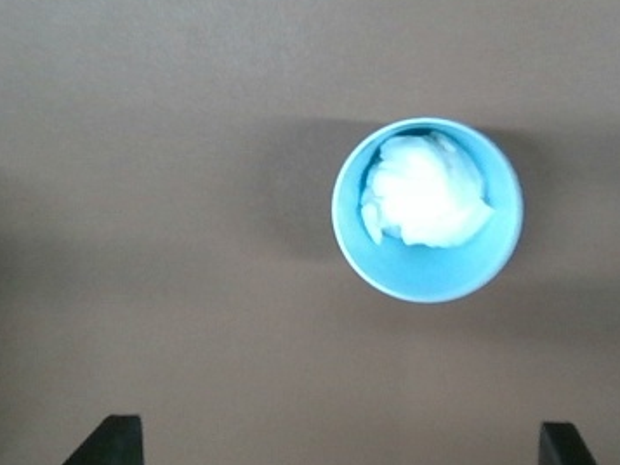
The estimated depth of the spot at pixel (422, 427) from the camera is 38 cm.
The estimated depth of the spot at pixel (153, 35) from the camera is 35 cm.
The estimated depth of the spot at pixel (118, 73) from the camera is 36 cm.
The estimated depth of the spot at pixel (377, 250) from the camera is 31 cm.
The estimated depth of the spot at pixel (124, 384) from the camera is 40 cm.
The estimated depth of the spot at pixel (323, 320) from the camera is 38 cm.
